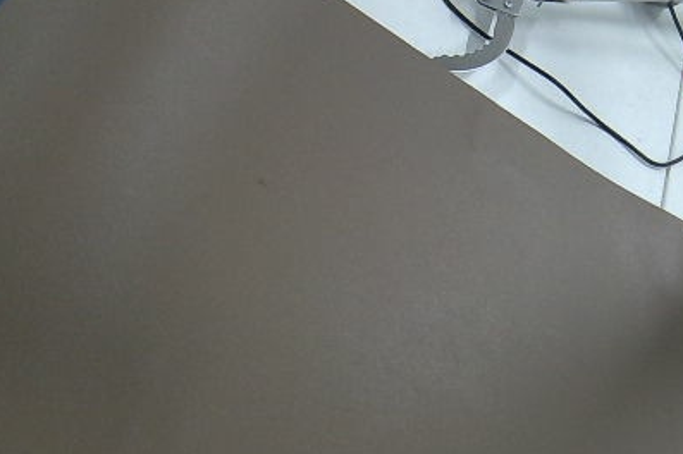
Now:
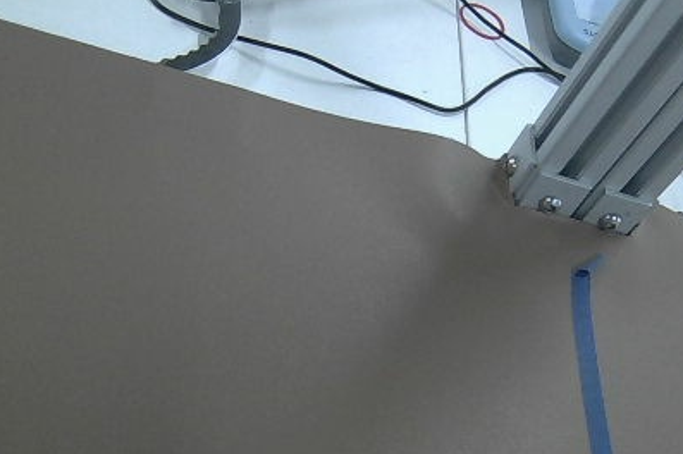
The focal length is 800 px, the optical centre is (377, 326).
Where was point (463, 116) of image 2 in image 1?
[665, 173]
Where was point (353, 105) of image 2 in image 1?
[578, 137]
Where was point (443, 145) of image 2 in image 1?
[681, 228]
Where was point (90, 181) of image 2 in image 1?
[426, 191]
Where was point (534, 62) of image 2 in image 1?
out of view
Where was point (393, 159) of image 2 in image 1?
[642, 230]
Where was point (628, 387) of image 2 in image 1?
out of view
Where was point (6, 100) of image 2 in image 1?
[377, 102]
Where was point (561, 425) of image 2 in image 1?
out of view
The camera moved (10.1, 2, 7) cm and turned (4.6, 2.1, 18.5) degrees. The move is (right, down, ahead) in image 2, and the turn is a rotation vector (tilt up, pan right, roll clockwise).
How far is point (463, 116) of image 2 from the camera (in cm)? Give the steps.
In image 1: (665, 173)
Lens distortion: small
Corrected for the turn = (665, 173) rotated by (-4.6, -2.1, -18.5) degrees = (577, 163)
Shift in x = 577 - 463 = 114 px
Pixels from centre = 577 - 377 = 200 px
Depth = (focal length × move right - pixels from centre × move ahead) / shift = (800 × 10.1 - 200 × 7) / 114 = (8080 - 1400) / 114 = 6680 / 114 = 58.6 cm
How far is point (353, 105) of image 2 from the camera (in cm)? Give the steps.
In image 1: (578, 137)
Lens distortion: small
Corrected for the turn = (578, 137) rotated by (-4.6, -2.1, -18.5) degrees = (486, 156)
Shift in x = 486 - 353 = 133 px
Pixels from centre = 486 - 377 = 109 px
Depth = (focal length × move right - pixels from centre × move ahead) / shift = (800 × 10.1 - 109 × 7) / 133 = (8080 - 763) / 133 = 7317 / 133 = 55.0 cm
